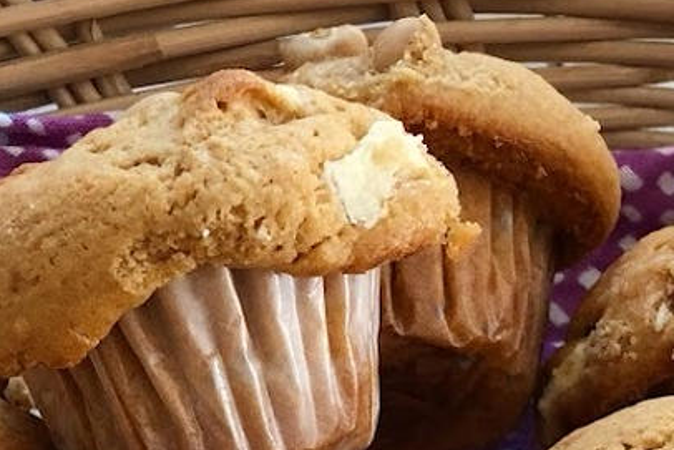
**Depth to the pleated paper muffin liner at 219,391, please. Reply in plain English.**
In camera coordinates, the pleated paper muffin liner at 219,391 has a depth of 43.3 cm.

**Roughly how far is the muffin at 198,289 from the pleated paper muffin liner at 219,391 in the actual scene? Reply in plain English.**
The actual distance between the muffin at 198,289 and the pleated paper muffin liner at 219,391 is close to 2.0 cm.

